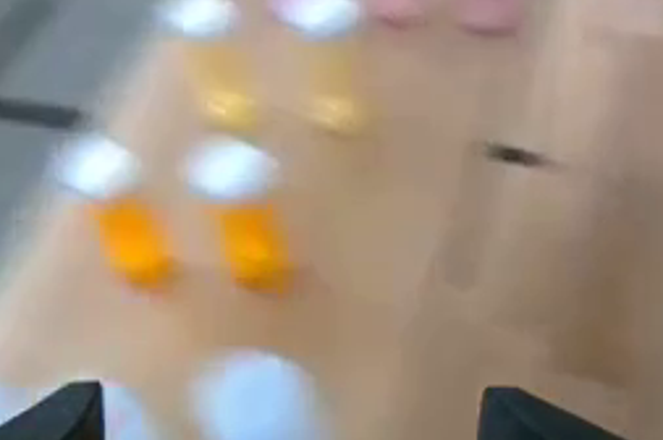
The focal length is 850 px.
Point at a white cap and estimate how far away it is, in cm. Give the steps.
Location: (234, 168)
Opposite edges: (189, 168), (276, 168)
Size in pixels = 276 - 189 = 87 px
True size ~ 3.2 cm
Depth = focal length * true size / size in pixels = 850 * 3.2 / 87 = 31.3 cm
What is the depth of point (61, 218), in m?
0.40
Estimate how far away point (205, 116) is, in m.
0.42
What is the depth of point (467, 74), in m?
0.40
